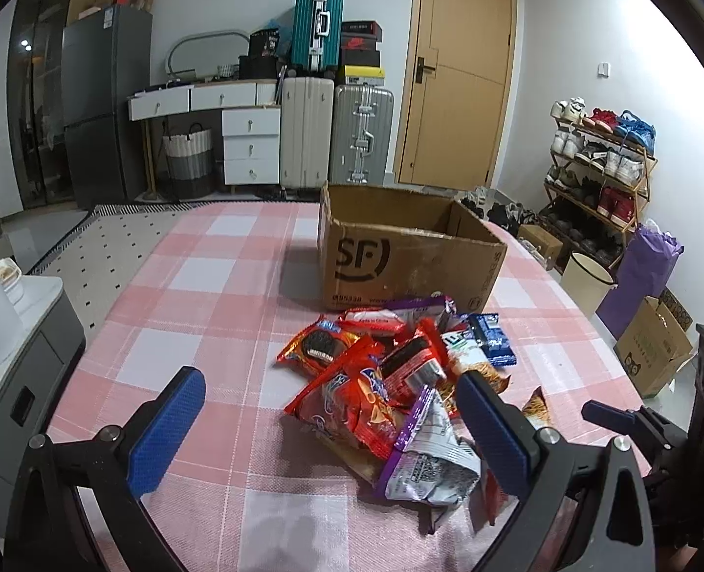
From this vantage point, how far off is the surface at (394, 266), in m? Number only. 0.32
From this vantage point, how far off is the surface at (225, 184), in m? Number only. 1.82
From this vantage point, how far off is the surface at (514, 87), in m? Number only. 2.08
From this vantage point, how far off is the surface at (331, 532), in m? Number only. 0.16
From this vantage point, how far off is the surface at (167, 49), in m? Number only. 1.42
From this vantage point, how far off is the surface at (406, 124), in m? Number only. 2.21
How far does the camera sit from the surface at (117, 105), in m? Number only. 1.23
